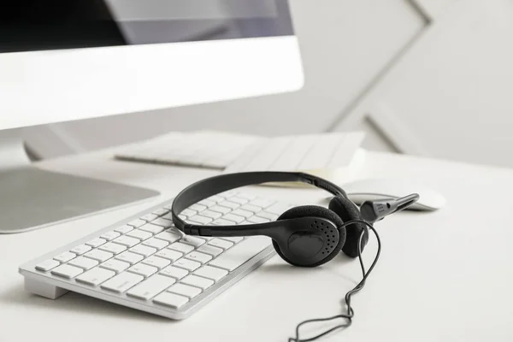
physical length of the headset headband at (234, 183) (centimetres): 16.5
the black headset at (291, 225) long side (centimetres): 15.2
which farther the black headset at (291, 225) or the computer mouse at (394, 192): computer mouse
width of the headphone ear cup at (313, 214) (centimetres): 5.3
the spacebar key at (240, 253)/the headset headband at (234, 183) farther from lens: headset headband
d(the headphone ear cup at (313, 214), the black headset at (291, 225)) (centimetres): 1.9
